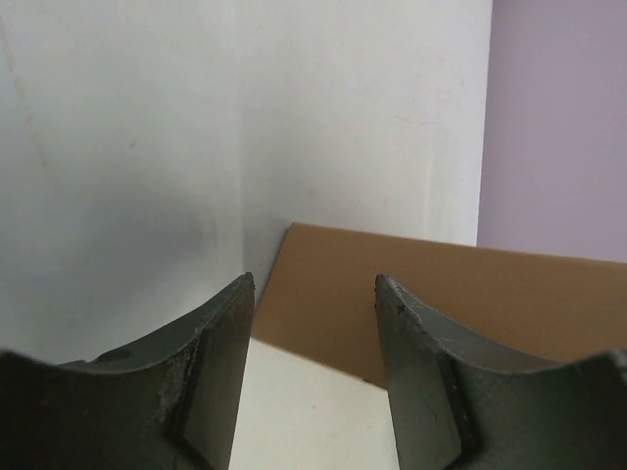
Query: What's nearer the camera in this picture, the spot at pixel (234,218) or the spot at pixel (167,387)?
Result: spot at pixel (167,387)
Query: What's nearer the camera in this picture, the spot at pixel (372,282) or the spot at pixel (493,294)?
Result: spot at pixel (493,294)
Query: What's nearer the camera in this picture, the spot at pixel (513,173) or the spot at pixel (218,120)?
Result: spot at pixel (218,120)
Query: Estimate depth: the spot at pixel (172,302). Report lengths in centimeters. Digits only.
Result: 14.3
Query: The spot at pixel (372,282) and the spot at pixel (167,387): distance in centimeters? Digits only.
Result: 10.6
